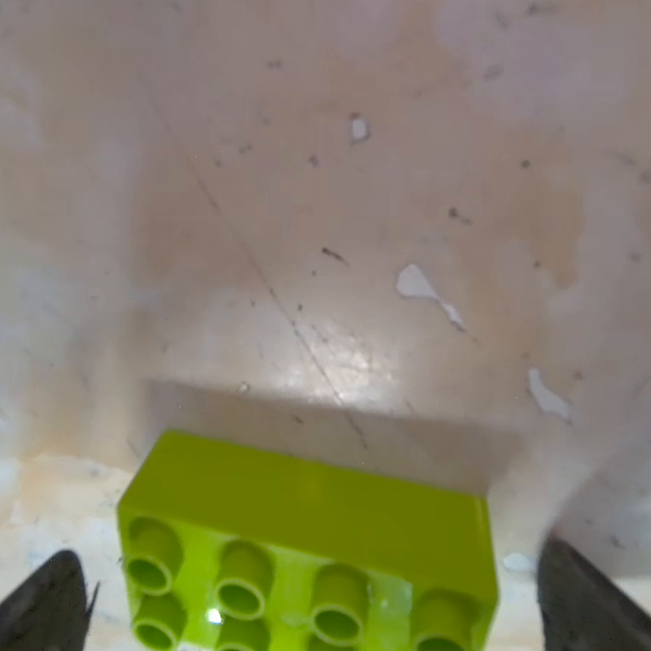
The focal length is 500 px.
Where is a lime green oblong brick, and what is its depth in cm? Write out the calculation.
Pixel: (308, 570)
Edges: (117, 516), (492, 625)
Apparent size = sqrt((492 - 117)^2 + (625 - 516)^2) = 391 px
Real size ≈ 6.5 cm
Distance from the camera = focal length * real size / apparent size = 500 * 6.5 / 391 = 8.3 cm
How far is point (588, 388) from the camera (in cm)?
8.1
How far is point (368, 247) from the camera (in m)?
0.08
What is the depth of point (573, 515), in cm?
9.1
